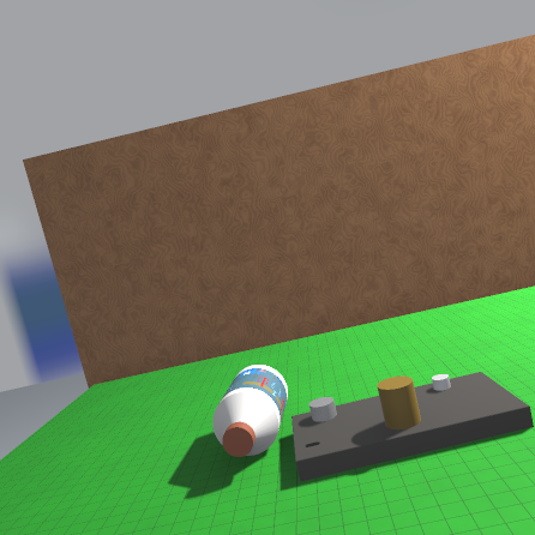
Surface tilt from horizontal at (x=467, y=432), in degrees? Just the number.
90

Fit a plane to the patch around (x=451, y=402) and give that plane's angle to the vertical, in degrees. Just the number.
90

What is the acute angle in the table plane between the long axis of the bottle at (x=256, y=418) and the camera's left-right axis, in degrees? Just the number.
82

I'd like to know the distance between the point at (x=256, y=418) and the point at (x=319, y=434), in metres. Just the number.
0.065

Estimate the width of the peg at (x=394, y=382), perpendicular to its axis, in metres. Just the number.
0.034

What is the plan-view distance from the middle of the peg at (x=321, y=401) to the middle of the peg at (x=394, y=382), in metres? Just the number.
0.092

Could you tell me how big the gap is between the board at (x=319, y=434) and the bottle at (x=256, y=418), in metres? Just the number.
0.010

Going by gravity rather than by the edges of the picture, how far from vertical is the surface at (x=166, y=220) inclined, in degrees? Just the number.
0

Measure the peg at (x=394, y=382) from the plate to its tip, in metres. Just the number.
0.039

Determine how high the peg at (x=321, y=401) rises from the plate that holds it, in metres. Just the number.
0.016

